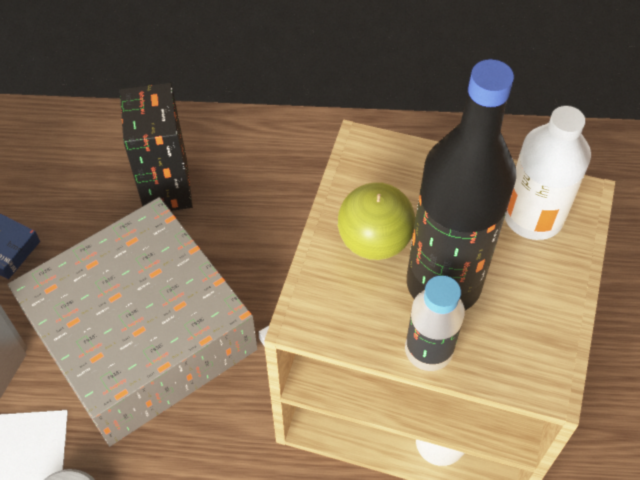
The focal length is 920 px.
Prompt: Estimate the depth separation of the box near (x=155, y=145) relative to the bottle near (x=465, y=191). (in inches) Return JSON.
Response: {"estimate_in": 17.5}

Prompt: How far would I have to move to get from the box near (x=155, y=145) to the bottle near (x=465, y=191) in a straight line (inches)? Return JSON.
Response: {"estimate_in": 22.0}

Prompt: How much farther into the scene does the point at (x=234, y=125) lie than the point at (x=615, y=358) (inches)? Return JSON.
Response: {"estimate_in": 8.0}

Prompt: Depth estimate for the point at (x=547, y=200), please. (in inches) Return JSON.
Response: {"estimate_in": 34.6}

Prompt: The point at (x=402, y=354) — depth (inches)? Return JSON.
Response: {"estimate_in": 34.3}

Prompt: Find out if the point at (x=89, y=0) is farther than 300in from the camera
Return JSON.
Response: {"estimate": false}

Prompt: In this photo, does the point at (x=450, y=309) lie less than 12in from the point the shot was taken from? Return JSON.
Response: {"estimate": false}

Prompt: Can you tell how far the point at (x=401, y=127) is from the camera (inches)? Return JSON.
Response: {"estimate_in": 54.4}

